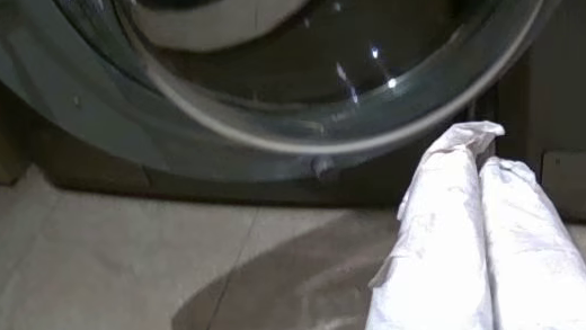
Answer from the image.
The additional distance from the camera to point (25, 324), beyond point (204, 154), is 41 centimetres.
In camera coordinates, point (1, 321) has a depth of 110 centimetres.
The camera sees point (552, 105) at a depth of 86 centimetres.
Between point (162, 214) and point (243, 239), the distance is 15 centimetres.
The range from the camera to point (9, 234) is 122 centimetres.
Point (243, 239) has a depth from the camera of 112 centimetres.
The camera sees point (162, 214) at a depth of 119 centimetres.
